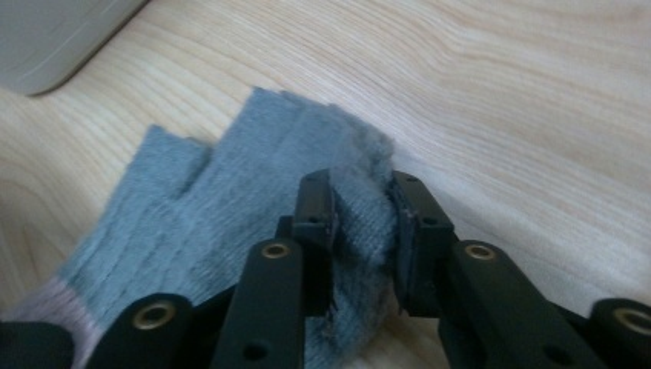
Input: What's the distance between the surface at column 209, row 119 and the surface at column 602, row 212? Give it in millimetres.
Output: about 155 mm
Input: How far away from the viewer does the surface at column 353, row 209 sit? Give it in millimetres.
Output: about 88 mm
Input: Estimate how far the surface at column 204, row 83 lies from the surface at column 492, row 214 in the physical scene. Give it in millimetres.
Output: about 141 mm
